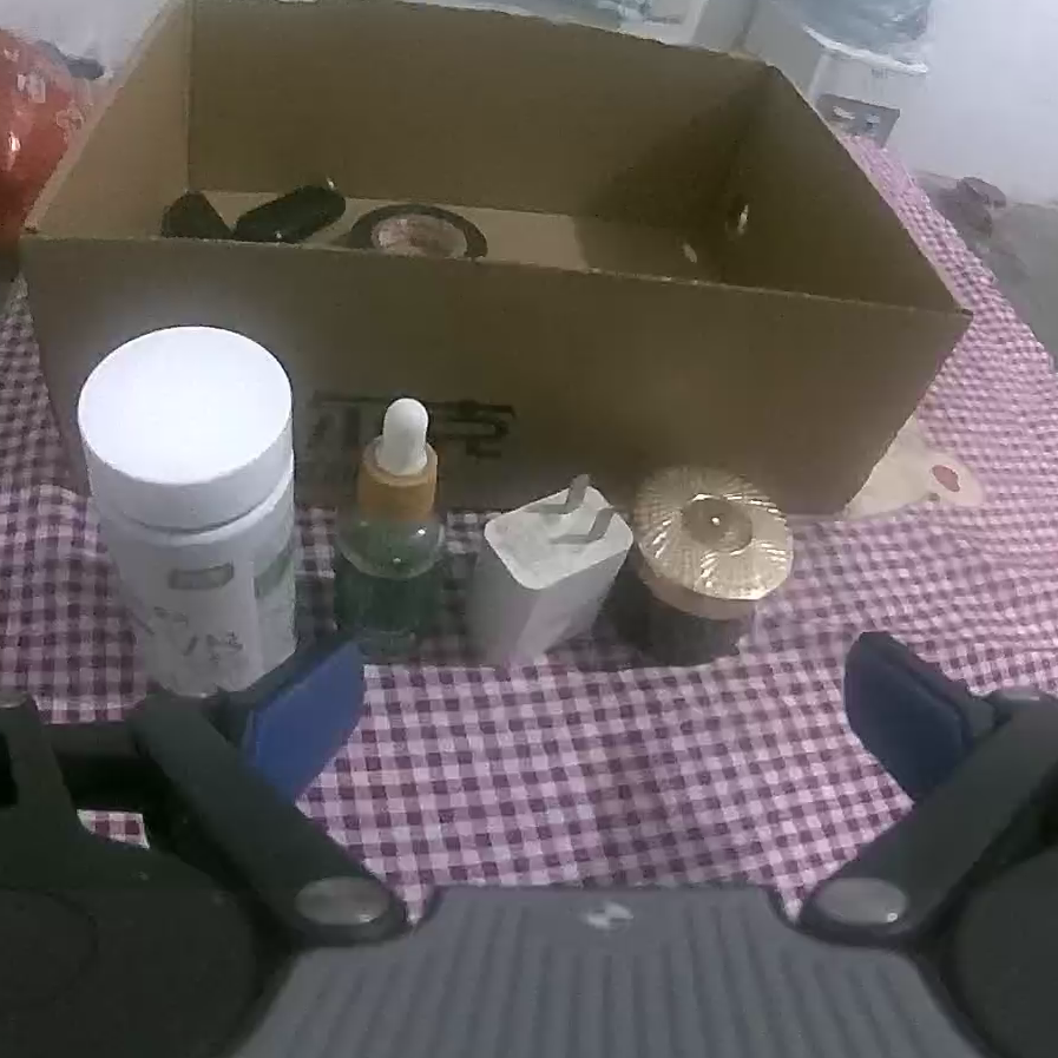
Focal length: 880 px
I need to know whether the dropper bottle is narrow enough for fingers that open to 7.2 cm. Is it? -> yes
What should the robot do to move the dropper bottle seen at (389,541) to where the cardboard box seen at (690,345) is? Give the distances along the camera's left/right, up/down and forward/back. -> right 9.0 cm, up 6.1 cm, forward 4.9 cm
